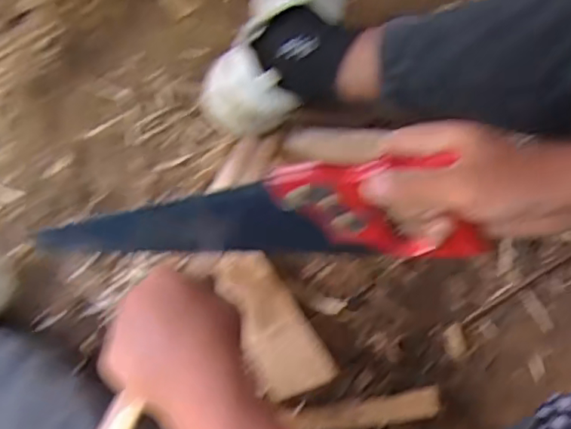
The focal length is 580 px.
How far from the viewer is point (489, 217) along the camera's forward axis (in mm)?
362

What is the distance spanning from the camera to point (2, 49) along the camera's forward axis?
798 mm

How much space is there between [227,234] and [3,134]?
0.40m

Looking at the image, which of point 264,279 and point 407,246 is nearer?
point 407,246

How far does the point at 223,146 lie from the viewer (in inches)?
27.24

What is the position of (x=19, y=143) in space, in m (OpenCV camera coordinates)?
(-0.331, -0.088, 0.725)

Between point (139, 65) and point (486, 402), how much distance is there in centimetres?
64.5

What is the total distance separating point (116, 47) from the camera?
0.84 meters

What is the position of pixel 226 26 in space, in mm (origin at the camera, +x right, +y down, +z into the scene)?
(-86, -274, 845)

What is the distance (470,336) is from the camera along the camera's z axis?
576mm

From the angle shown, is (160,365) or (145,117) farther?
(145,117)

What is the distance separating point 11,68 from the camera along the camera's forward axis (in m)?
0.80

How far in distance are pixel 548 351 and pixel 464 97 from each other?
26.3cm

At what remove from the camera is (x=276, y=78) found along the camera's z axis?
597mm

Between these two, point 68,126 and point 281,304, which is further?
point 68,126

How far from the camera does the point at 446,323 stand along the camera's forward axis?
58.0 centimetres

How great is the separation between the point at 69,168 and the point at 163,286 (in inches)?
13.94

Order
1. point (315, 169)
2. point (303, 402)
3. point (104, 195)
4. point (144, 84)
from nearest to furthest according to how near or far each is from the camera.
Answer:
1. point (315, 169)
2. point (303, 402)
3. point (104, 195)
4. point (144, 84)

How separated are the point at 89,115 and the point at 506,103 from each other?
1.685ft

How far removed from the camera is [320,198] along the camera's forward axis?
417 millimetres

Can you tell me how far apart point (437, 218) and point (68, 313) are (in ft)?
1.41

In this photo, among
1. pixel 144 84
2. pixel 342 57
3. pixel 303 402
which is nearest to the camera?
pixel 303 402

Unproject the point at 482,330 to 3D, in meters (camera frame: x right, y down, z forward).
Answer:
(0.198, 0.117, 0.577)
